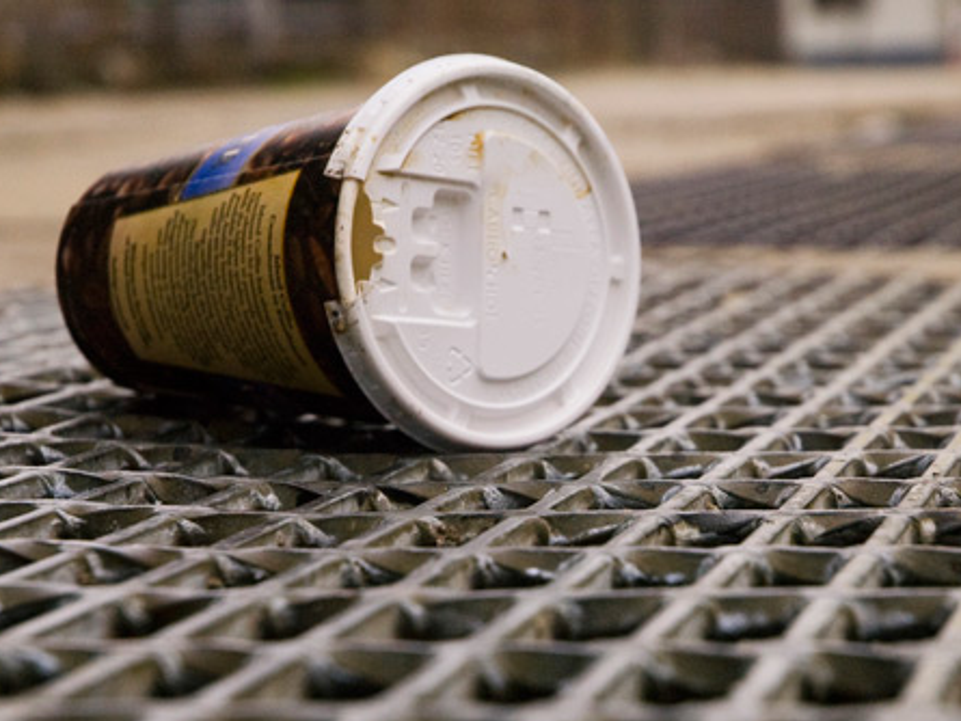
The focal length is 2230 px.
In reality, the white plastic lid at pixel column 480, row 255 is eight centimetres wide.
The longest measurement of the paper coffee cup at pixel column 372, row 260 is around twelve centimetres.
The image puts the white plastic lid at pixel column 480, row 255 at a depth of forty-seven centimetres.
